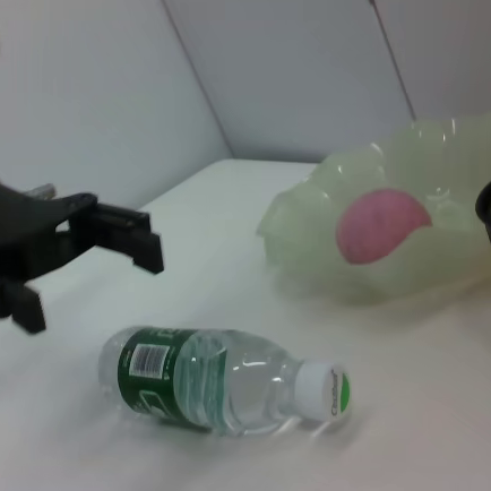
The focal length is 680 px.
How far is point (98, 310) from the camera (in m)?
0.699
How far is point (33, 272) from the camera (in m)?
0.362
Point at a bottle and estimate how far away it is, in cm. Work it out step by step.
Pixel: (221, 382)
Endpoints: (222, 434), (226, 329)
Size in pixels = sqrt((226 - 222)^2 + (434 - 329)^2) = 105 px
Physical size: about 6.3 cm
Distance from the camera = focal length * physical size / size in pixels = 680 * 6.3 / 105 = 40.8 cm
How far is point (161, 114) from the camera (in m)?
0.962
